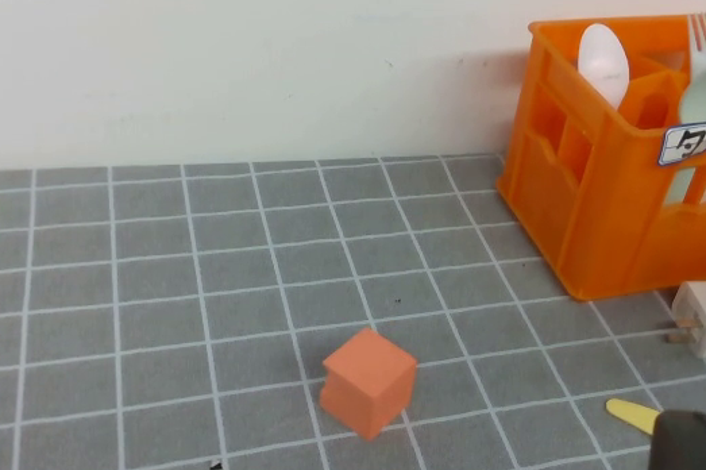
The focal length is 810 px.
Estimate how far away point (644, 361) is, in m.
0.525
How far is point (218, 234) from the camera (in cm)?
57.8
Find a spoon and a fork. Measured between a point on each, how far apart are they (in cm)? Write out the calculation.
Spoon: at (604, 64), depth ≈ 51.9 cm
Fork: at (705, 43), depth ≈ 55.3 cm
Difference in the image plane ≈ 7.9 cm
Depth difference = 55.3 − 51.9 = 3.4 cm
Total distance = √(difference in the image plane² + depth difference²) = √(7.9² + 3.4²) = 8.6 cm
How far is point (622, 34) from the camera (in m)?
0.584
